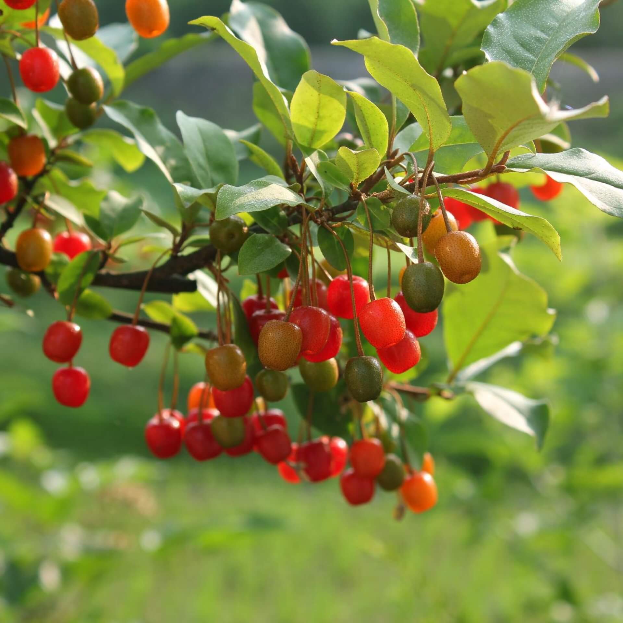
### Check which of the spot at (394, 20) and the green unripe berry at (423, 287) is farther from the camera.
the spot at (394, 20)

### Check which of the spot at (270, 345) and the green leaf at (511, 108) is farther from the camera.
the spot at (270, 345)

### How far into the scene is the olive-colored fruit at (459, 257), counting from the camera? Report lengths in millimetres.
323 mm

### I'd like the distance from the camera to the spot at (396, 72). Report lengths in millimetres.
322 mm

